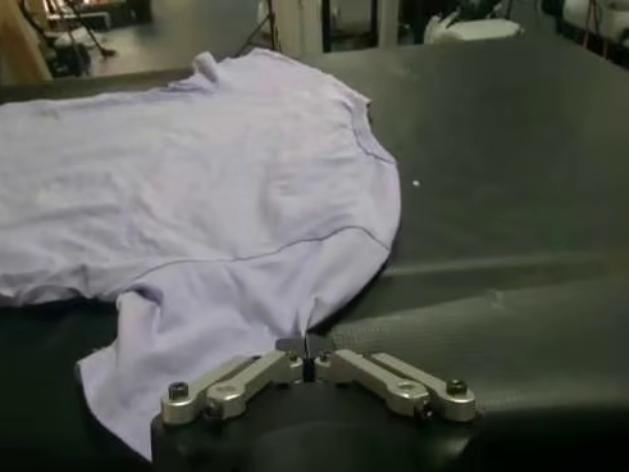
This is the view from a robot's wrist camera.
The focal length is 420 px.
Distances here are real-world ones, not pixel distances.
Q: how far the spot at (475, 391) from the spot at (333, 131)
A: About 27.5 cm
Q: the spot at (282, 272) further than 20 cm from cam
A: Yes
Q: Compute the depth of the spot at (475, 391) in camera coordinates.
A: About 22.1 cm
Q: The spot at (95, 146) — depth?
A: About 41.9 cm
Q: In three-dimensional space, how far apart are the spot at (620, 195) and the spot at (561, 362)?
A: About 18.3 cm
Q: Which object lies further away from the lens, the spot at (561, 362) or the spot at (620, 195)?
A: The spot at (620, 195)
